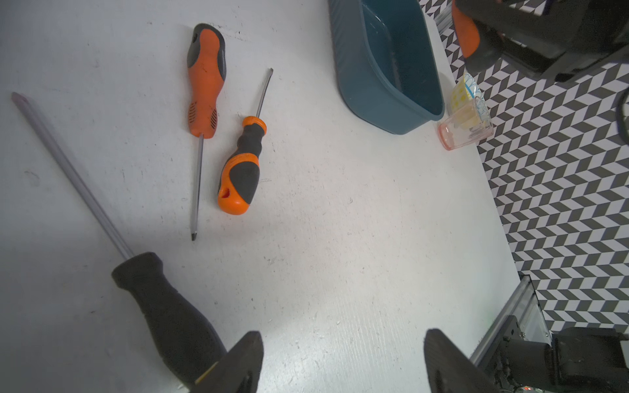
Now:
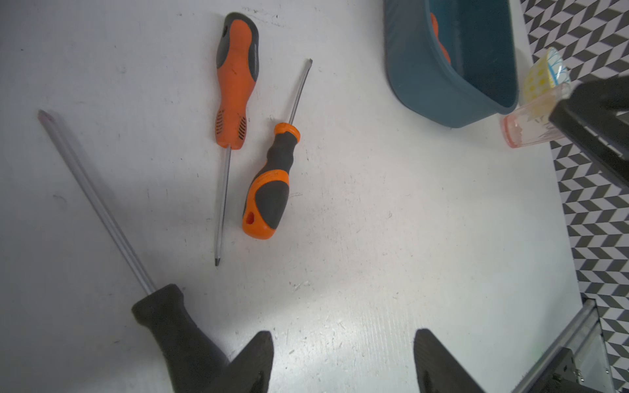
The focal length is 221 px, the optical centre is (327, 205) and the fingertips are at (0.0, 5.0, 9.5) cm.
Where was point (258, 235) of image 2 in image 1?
[233, 211]
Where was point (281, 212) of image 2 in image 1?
[254, 189]
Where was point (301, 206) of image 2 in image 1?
[271, 190]
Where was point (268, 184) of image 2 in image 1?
[241, 164]
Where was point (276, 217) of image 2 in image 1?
[250, 193]
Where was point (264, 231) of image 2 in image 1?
[239, 206]
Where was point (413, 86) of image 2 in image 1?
[361, 98]
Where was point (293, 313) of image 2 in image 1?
[269, 285]
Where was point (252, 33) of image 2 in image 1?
[220, 41]
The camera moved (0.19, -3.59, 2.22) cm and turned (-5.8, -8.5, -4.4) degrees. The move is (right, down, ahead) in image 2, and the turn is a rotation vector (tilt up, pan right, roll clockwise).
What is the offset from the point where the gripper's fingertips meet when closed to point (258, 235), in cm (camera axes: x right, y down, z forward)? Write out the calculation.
Same point in image 1: (233, 211)
Lens distortion: small
Without the rotation = (233, 211) rotated by (5.8, 8.5, 4.4) degrees = (270, 183)
Shift in y = 183 - 235 = -52 px
Pixels from centre = 183 - 205 = -22 px
Depth = (focal length * move down - pixels from centre * move ahead) / shift = (221 * (-3.59) - (-22) * 2.22) / (-52) = (-793.39 - (-48.84)) / (-52) = -744.55 / (-52) = 14.3 cm
Right of the camera = (x - centre x) * depth / focal length = (258 - 327) * 14.3 / 221 = -4.5 cm
Down from the camera = (y - centre y) * depth / focal length = (235 - 205) * 14.3 / 221 = 1.9 cm
Offset = (right, down, depth) - fingertips = (-4.5, 1.9, 14.3) - (0.0, 5.0, 9.5) = (-4.5, -3.1, 4.8) cm
Between the fingers? no
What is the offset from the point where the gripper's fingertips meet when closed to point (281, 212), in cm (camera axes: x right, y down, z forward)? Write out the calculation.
Same point in image 1: (254, 189)
Lens distortion: small
Without the rotation = (254, 189) rotated by (5.8, 8.5, 4.4) degrees = (290, 163)
Shift in y = 163 - 212 = -49 px
Pixels from centre = 163 - 205 = -42 px
Depth = (focal length * move down - pixels from centre * move ahead) / shift = (221 * (-3.59) - (-42) * 2.22) / (-49) = (-793.39 - (-93.24)) / (-49) = -700.15 / (-49) = 14.3 cm
Right of the camera = (x - centre x) * depth / focal length = (281 - 327) * 14.3 / 221 = -3.0 cm
Down from the camera = (y - centre y) * depth / focal length = (212 - 205) * 14.3 / 221 = 0.5 cm
Offset = (right, down, depth) - fingertips = (-3.0, 0.5, 14.3) - (0.0, 5.0, 9.5) = (-3.0, -4.5, 4.8) cm
Between the fingers? no
